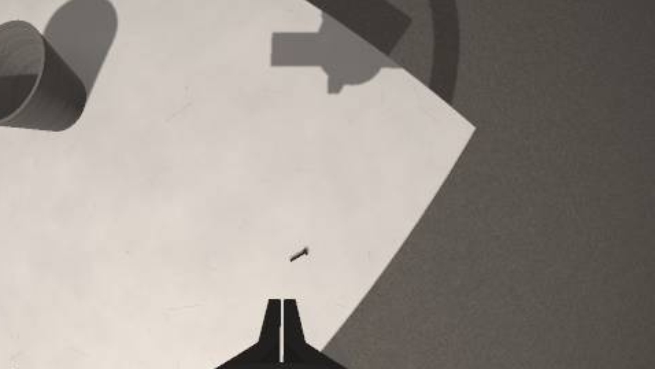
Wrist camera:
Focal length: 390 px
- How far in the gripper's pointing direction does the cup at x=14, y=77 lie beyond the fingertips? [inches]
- Looks like 7.2 in.
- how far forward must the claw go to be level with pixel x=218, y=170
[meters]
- 0.213 m along the approach axis.
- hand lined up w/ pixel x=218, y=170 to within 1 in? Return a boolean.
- False
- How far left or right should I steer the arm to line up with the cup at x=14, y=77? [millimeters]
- Roughly 251 mm left.
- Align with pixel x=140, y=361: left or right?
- Left.
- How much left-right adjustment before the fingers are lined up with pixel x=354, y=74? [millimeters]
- It comes to 66 mm right.
